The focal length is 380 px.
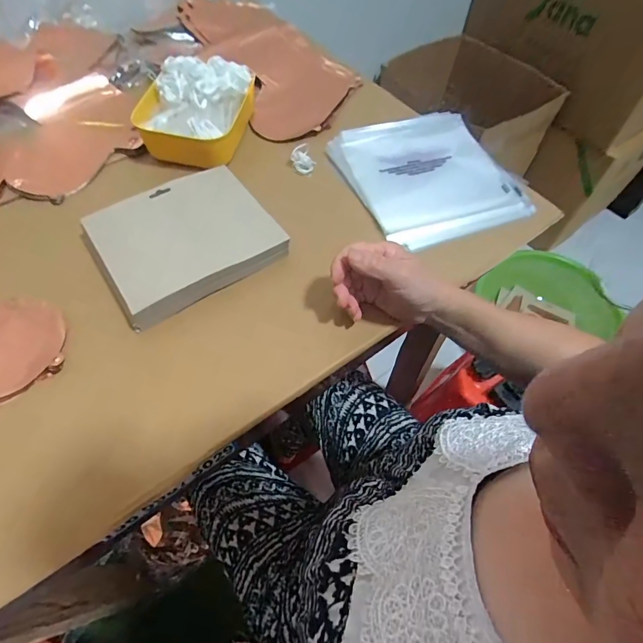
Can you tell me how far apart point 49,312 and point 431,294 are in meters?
0.41

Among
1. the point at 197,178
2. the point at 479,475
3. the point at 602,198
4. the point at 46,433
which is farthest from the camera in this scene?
the point at 602,198

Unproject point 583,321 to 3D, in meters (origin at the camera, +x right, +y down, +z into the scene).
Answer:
(0.954, -0.001, 1.399)

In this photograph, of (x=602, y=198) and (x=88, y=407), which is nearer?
(x=88, y=407)

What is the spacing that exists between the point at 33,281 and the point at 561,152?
1719mm

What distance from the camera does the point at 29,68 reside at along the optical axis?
618mm

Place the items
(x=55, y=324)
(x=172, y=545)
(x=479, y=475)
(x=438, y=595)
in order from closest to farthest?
(x=438, y=595) → (x=479, y=475) → (x=55, y=324) → (x=172, y=545)

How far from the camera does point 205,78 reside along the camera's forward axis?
20.57 inches

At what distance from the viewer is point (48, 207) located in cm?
50.6

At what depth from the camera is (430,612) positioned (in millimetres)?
185

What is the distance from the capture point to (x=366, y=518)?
27.0cm

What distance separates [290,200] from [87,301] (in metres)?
0.31

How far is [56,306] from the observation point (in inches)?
16.44

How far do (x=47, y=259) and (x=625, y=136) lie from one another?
5.466 feet

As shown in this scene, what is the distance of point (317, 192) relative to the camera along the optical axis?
1.835 ft

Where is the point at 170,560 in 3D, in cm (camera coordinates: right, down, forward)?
(-38.6, 61.1, 98.3)

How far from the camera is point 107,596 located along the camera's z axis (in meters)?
0.88

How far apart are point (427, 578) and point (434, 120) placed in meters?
0.61

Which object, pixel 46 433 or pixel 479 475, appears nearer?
pixel 479 475

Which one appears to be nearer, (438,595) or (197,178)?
(438,595)

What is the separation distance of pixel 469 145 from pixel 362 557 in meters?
0.56

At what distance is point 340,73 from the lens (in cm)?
67.6

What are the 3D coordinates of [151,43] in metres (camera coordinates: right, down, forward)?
(-0.304, -0.498, 0.688)
